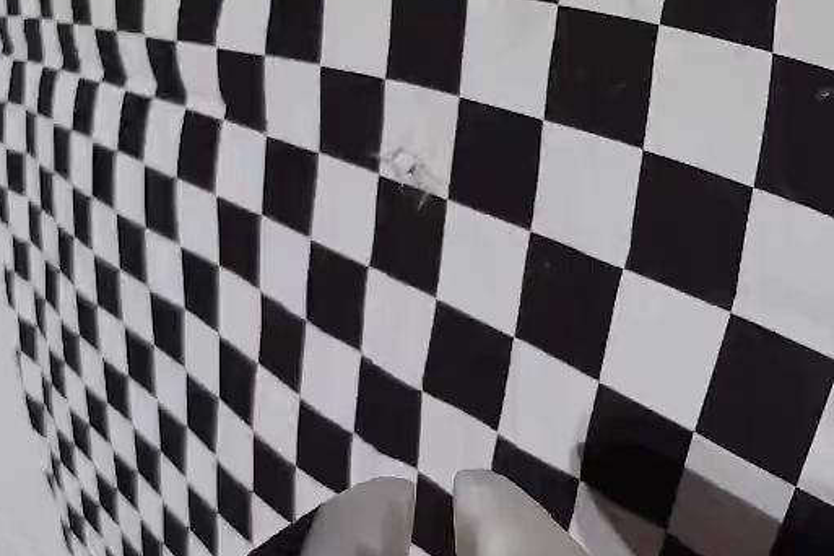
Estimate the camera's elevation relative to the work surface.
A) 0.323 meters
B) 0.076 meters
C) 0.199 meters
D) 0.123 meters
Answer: D
